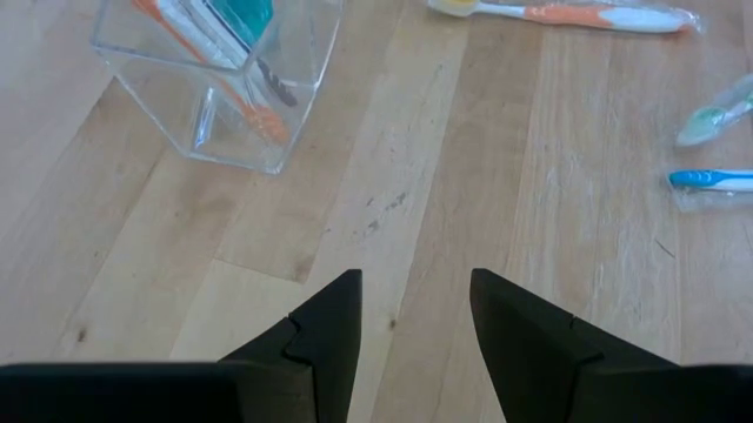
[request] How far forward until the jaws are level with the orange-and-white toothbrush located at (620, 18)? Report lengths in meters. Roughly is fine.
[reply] Approx. 0.18m
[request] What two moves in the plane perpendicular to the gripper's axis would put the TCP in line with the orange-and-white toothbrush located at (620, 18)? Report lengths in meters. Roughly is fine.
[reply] 0.15m right and 0.09m up
